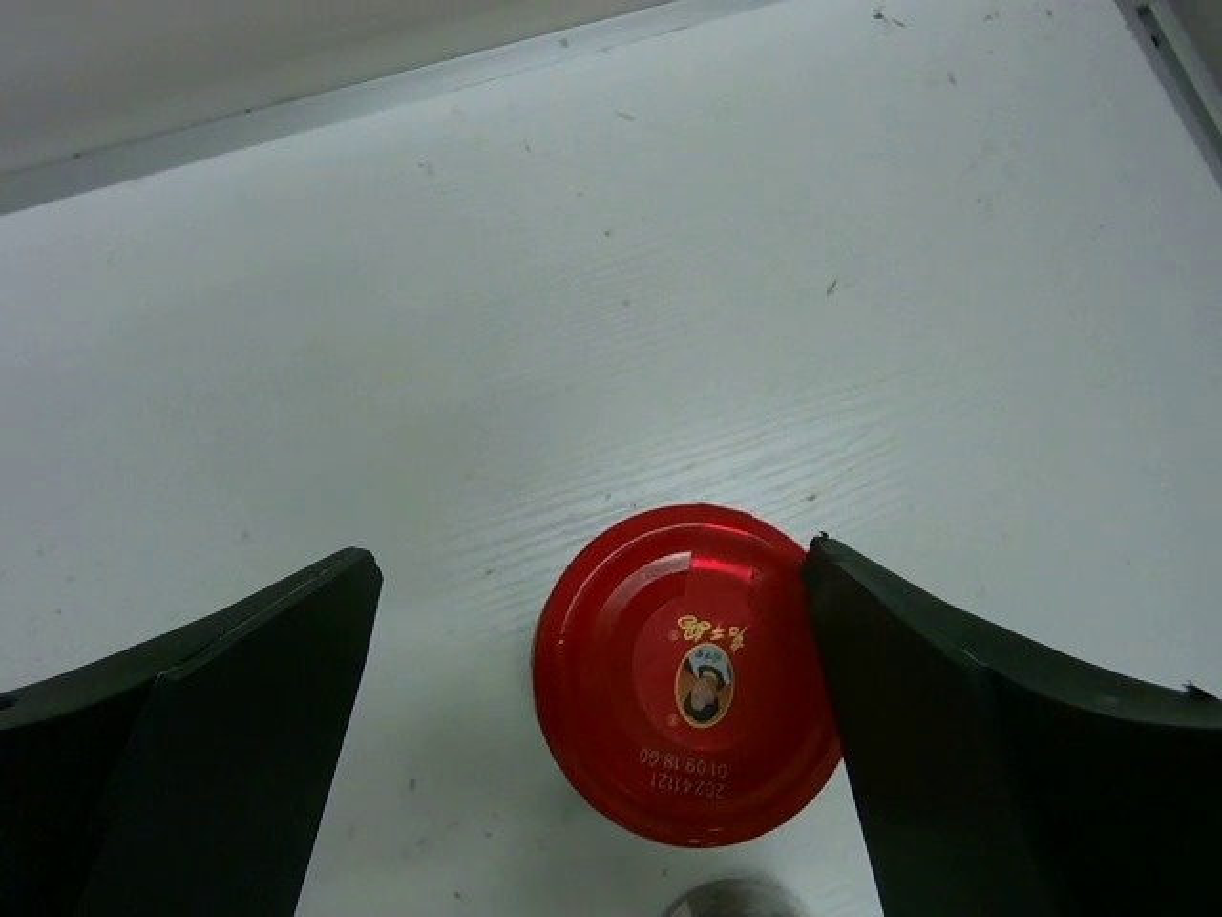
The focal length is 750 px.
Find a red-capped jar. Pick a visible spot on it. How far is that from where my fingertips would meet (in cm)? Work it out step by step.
Where the fingertips would meet: at (589, 562), depth ≈ 14.9 cm
Red-capped jar: at (688, 673), depth ≈ 14.6 cm
Ahead = object depth − fingertip depth = 14.6 − 14.9 = -0.3 cm
Right of the fingertips ≈ 1.9 cm
Down from the fingertips ≈ 2.1 cm
Distance = √(ahead² + right² + down²) = √((-0.3)² + 1.9² + 2.1²) = 2.8 cm
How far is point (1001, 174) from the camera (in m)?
0.34
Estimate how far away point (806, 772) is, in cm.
14.2
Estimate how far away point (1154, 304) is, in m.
0.32
